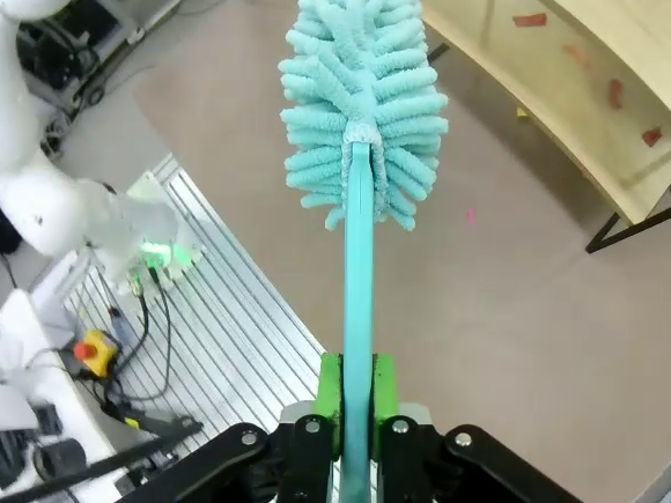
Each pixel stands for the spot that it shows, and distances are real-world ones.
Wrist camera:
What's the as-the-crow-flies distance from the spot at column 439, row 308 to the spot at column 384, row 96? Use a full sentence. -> The vector from the spot at column 439, row 308 to the spot at column 384, row 96 has a length of 0.483 meters.
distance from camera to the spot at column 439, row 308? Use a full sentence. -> In this image, the depth of the spot at column 439, row 308 is roughly 0.588 meters.
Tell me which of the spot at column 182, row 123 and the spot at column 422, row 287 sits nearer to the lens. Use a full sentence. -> Of the spot at column 182, row 123 and the spot at column 422, row 287, the one in front from the camera's view is the spot at column 422, row 287.
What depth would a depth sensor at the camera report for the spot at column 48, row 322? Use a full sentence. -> The distance between the camera and the spot at column 48, row 322 comes out to 0.896 meters.
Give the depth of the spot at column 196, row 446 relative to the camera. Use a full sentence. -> In this image, the depth of the spot at column 196, row 446 is roughly 0.769 meters.
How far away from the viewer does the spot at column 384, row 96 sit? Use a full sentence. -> The distance from the camera to the spot at column 384, row 96 is 0.144 meters.
